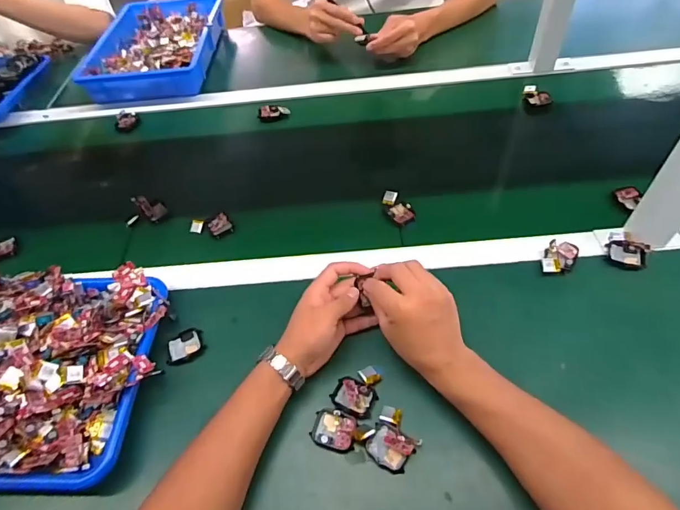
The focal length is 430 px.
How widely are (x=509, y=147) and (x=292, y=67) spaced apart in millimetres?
608

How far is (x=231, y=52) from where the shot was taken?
1.028 metres

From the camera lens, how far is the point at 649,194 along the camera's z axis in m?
0.519

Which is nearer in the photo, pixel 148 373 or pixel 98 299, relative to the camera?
pixel 148 373

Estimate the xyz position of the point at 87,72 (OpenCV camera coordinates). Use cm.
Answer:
(-48.8, -35.3, 84.7)

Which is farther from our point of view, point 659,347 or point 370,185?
point 370,185

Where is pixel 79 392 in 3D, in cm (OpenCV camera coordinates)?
(-27.9, 14.8, 46.9)

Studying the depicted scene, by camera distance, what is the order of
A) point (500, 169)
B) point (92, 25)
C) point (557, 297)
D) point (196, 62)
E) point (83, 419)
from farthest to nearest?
point (500, 169), point (92, 25), point (196, 62), point (557, 297), point (83, 419)

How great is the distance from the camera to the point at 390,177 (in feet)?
4.478

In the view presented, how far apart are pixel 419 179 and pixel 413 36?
56.5 centimetres

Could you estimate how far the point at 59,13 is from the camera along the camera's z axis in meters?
0.926

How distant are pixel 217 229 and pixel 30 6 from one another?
2.291 ft

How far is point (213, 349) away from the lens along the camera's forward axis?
0.543 meters

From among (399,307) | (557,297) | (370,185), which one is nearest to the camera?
(399,307)

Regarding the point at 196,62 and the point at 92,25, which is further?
the point at 92,25

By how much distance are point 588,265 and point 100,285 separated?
62.7cm

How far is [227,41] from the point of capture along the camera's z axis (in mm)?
1037

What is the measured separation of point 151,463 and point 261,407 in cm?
16.0

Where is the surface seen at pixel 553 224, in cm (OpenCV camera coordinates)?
(57.4, -8.1, 113.9)

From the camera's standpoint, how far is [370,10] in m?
1.064

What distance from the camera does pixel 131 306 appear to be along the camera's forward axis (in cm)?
54.9

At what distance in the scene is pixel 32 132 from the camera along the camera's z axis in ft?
2.823

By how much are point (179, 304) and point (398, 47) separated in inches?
24.90
